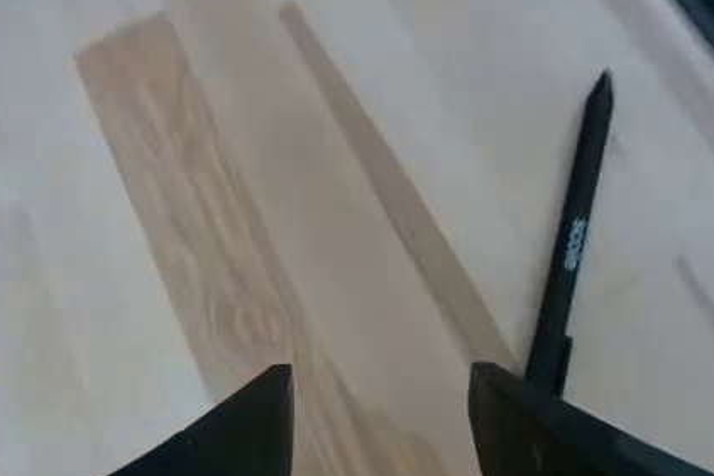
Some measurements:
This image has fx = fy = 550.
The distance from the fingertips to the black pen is 10.6 centimetres.
